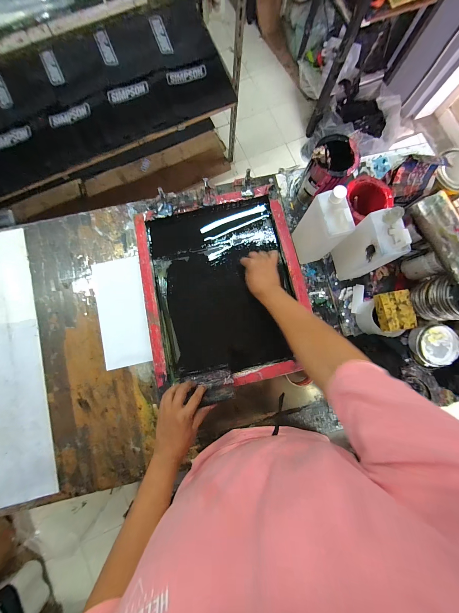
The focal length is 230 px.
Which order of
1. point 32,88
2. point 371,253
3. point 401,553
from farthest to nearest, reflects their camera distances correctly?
point 32,88
point 371,253
point 401,553

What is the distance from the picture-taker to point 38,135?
1130 mm

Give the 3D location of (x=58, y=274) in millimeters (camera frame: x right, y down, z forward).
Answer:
(-491, -93, 649)

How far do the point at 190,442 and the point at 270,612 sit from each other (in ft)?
1.003

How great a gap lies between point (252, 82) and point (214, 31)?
1.532 feet

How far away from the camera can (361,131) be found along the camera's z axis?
4.598ft

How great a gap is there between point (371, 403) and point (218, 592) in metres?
0.222

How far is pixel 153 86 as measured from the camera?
3.777ft

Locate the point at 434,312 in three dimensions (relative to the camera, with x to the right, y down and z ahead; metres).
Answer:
(0.498, 0.014, 0.549)

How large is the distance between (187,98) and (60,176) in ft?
2.561

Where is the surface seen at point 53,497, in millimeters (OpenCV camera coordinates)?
(-441, 479, 565)

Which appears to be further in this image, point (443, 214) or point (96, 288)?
point (96, 288)

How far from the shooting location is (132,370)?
2.000 feet

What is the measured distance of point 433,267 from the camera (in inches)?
21.35

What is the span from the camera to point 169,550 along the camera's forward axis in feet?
0.754

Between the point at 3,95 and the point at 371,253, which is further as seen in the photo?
the point at 3,95

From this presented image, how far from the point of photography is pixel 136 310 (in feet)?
2.110

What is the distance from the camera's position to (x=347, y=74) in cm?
145.5

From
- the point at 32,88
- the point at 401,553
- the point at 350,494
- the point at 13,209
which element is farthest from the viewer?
the point at 13,209

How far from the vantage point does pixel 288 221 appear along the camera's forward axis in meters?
0.666

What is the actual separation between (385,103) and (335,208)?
1643 millimetres

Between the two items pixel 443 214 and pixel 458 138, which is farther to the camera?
pixel 458 138

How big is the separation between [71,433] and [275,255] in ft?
2.314
